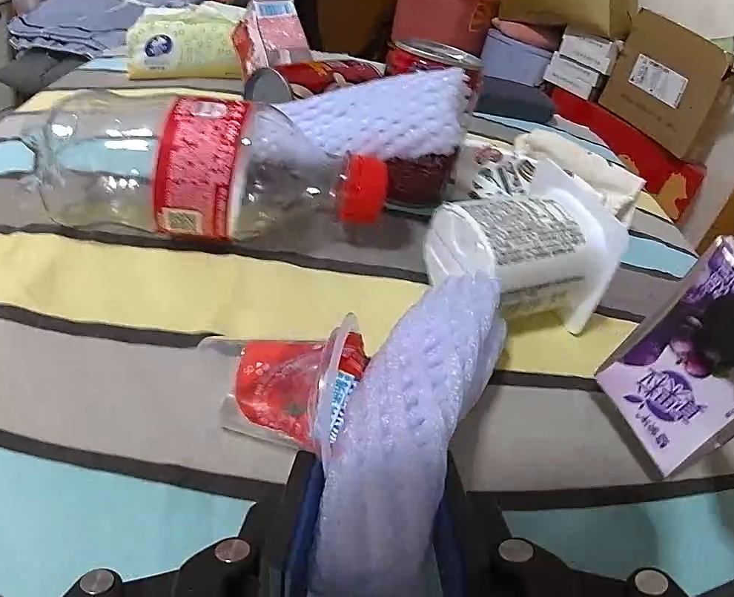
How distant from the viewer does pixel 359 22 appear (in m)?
0.98

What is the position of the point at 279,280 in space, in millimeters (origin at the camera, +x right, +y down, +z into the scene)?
(-34, -7, 177)

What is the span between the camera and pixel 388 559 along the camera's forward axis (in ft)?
0.26

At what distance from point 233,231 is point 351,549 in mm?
121

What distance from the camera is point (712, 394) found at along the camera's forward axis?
110 millimetres

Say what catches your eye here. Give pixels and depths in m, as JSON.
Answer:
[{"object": "small red-labelled cup", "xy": [288, 380], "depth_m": 0.116}, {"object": "striped desk", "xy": [13, 284], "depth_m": 0.144}, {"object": "pale foam sleeve", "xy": [413, 406], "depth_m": 0.103}]

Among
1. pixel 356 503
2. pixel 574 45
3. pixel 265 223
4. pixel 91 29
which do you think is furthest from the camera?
pixel 574 45

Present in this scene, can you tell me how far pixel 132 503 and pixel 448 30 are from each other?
3.618 feet

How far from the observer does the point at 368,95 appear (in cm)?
18.7

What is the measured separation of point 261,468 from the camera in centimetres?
11.8

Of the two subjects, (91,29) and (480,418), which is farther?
(91,29)

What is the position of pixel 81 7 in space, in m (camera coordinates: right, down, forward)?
(-0.507, -0.538, 0.574)

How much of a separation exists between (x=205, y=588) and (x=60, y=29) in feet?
2.67

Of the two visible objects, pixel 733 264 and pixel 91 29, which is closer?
pixel 733 264

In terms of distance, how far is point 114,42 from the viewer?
0.49 meters

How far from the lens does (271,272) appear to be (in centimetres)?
17.9

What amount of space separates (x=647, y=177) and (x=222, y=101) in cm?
95.5

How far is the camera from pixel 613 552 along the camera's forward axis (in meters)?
0.12
